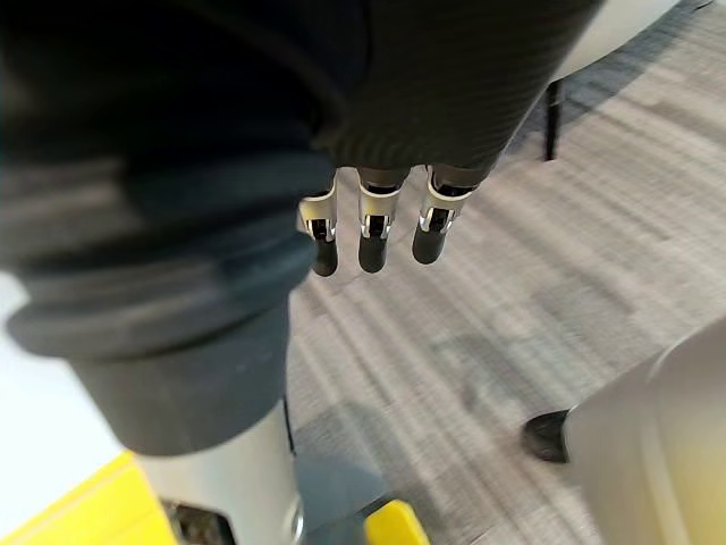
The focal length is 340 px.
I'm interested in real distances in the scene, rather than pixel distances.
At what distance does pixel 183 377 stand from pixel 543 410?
582 millimetres

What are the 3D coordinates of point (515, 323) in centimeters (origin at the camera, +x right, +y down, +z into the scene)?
(27.5, 6.2, 57.6)

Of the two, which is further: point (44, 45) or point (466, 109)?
point (466, 109)

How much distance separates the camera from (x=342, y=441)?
61.3cm

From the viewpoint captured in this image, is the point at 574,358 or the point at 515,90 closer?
the point at 515,90

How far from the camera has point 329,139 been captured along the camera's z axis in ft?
0.22

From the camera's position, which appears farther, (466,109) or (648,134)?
(648,134)

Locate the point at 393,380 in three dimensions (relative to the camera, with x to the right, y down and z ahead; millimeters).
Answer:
(74, 171, 618)

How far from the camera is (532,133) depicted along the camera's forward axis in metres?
0.70

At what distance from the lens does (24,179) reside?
40mm

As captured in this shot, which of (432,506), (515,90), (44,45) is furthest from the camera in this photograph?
(432,506)

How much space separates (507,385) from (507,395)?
16mm

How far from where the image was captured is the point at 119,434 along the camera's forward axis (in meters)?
0.06

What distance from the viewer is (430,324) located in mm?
631

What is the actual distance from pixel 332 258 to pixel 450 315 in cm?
49.3

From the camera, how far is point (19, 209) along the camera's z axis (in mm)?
42

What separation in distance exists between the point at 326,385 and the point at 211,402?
2.086ft

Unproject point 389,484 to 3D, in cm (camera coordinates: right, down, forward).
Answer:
(6.1, 32.1, 55.5)

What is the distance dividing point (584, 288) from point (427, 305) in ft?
0.84

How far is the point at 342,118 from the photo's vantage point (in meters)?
0.06

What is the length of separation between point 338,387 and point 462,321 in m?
0.26

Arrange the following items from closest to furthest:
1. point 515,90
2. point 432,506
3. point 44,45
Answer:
point 44,45
point 515,90
point 432,506

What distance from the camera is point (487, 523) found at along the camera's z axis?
48.7cm
